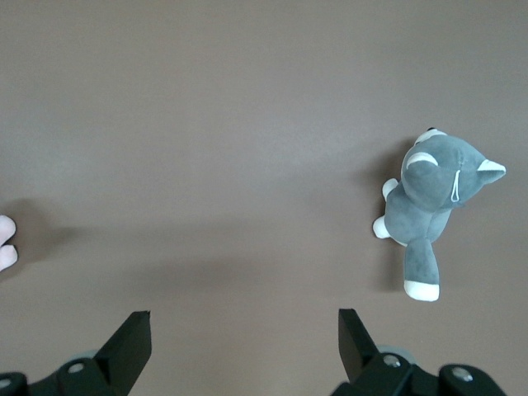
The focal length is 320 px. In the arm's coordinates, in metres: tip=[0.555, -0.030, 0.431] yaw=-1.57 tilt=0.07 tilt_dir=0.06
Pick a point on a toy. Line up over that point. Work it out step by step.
Toy: at (444, 171)
Spot straight below the gripper: (259, 219)
Offset right in the image ≈ 0.265 m
Offset up in the image ≈ 0.081 m
Image right, in the arm's axes = (cos(yaw), sin(yaw)) = (cos(-1.57), sin(-1.57)) = (0.001, -1.000)
Image up, in the arm's axes = (-sin(yaw), cos(yaw)) = (1.000, 0.001)
Move = offset right · image right + offset up · image up = 0.265 · (0.001, -1.000) + 0.081 · (1.000, 0.001) = (0.081, -0.265) m
New position = tip + move = (0.555, -0.030) + (0.081, -0.265) = (0.636, -0.295) m
Distance to move = √(0.081² + (-0.265)²) = 0.277 m
Lined up before the move (within 0.02 m)? 0.277 ≥ 0.02, so no
